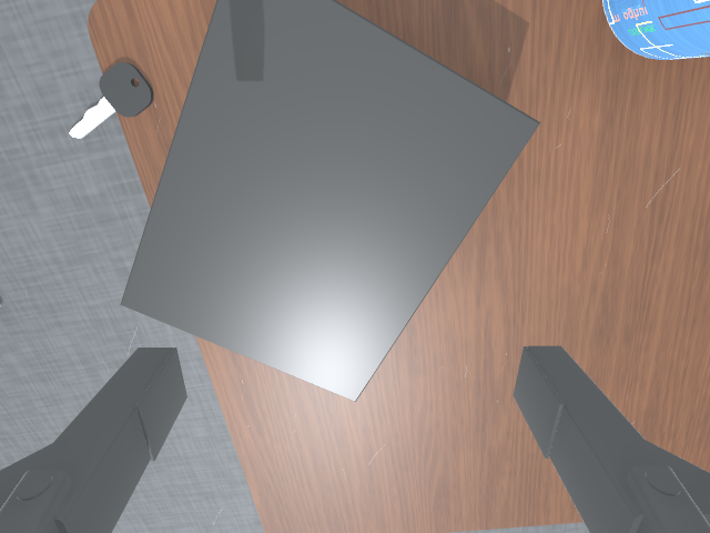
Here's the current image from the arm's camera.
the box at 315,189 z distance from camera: 0.173 m
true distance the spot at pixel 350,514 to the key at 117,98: 0.328 m
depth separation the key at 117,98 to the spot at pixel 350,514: 0.126 m
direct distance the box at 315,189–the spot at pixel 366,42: 0.058 m
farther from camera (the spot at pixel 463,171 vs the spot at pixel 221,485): the spot at pixel 221,485
